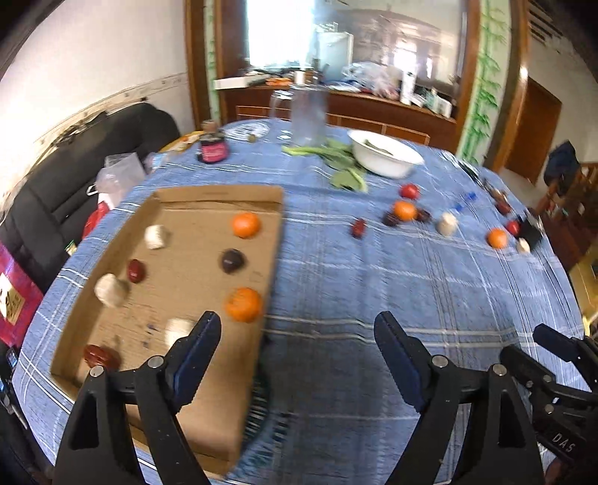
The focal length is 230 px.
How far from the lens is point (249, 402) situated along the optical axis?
5.92 inches

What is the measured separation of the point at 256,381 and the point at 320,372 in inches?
2.09

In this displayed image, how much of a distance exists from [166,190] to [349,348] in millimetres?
319

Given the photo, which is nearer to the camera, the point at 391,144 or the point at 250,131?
the point at 391,144

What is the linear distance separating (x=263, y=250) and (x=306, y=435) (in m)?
0.196

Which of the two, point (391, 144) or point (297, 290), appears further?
point (391, 144)

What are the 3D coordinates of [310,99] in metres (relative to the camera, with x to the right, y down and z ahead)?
(0.024, -0.301, 0.384)

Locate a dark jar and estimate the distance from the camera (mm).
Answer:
(213, 147), 408 mm

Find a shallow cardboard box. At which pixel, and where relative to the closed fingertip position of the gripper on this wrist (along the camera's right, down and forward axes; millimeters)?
[221,194], offset (-106, -113, 167)

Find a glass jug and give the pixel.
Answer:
(308,116)

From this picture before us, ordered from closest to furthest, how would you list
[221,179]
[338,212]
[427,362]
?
[427,362]
[338,212]
[221,179]

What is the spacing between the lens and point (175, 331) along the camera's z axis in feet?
0.514

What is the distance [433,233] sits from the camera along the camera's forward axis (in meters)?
0.296

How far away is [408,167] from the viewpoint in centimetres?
36.7

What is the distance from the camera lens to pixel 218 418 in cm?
13.6

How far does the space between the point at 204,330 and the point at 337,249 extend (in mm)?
202

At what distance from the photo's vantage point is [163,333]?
0.595 feet

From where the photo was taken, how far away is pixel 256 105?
3.260 feet

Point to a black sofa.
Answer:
(56,179)

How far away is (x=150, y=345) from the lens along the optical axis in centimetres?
17.1

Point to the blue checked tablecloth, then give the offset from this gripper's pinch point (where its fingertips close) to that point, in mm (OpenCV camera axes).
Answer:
(374,284), offset (81, 0, 103)

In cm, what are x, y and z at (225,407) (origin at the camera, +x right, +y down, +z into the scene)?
(-5.7, 12.4, 14.4)
